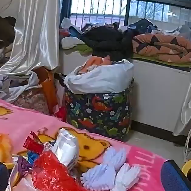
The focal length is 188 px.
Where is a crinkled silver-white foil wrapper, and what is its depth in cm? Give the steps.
Pixel: (66, 148)
Edges: (54, 143), (78, 154)
Apparent size = sqrt((78 - 54)**2 + (154 - 143)**2) = 26 px
Physical size ~ 4.9 cm
Distance from the camera = focal length * physical size / apparent size = 188 * 4.9 / 26 = 35.4 cm
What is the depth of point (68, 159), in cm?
32.3
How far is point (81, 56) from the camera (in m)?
1.785
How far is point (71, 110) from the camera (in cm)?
143.5
